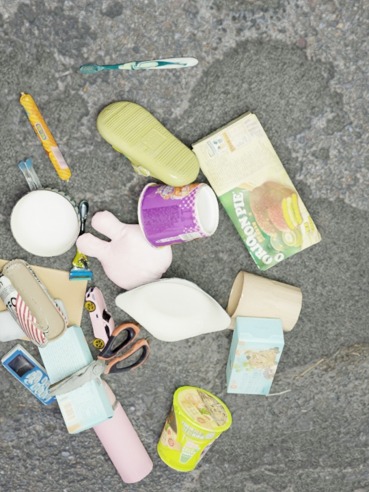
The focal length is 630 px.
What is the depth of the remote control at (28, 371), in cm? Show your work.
Opposite edges: (8, 351), (55, 398)
Actual size parallel to the image plane ≈ 12.4 cm
Apparent size = √((55 − 8)² + (398 − 351)²) = 66 px
Depth = focal length × actual size ÷ apparent size = 630 × 12.4 ÷ 66 = 118.4 cm
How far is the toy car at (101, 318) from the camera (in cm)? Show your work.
Opposite edges: (89, 287), (103, 347)
Actual size parallel to the image plane ≈ 11.0 cm
Apparent size = √((103 − 89)² + (347 − 287)²) = 62 px
Depth = focal length × actual size ÷ apparent size = 630 × 11.0 ÷ 62 = 111.8 cm
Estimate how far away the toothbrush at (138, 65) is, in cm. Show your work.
Opposite edges: (79, 69), (198, 61)
Actual size parallel to the image plane ≈ 19.2 cm
Apparent size = √((198 − 79)² + (69 − 61)²) = 119 px
Depth = focal length × actual size ÷ apparent size = 630 × 19.2 ÷ 119 = 101.6 cm
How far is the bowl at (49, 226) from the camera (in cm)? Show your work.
Opposite edges: (9, 222), (79, 222)
Actual size parallel to the image plane ≈ 11.8 cm
Apparent size = 79 − 9 = 70 px
Depth = focal length × actual size ÷ apparent size = 630 × 11.8 ÷ 70 = 106.2 cm
